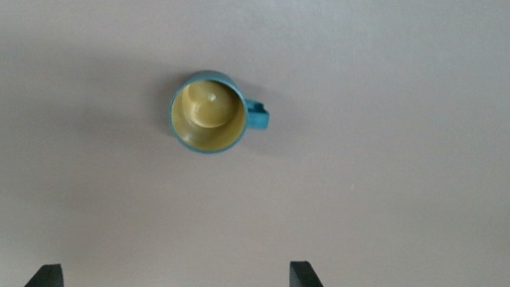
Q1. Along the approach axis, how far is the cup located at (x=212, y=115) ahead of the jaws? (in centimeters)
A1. 31.8

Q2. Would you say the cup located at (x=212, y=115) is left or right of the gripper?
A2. right

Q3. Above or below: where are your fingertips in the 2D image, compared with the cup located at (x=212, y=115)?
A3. below

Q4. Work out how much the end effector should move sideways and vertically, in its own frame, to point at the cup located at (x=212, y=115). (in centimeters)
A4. right: 2.6; up: 4.1

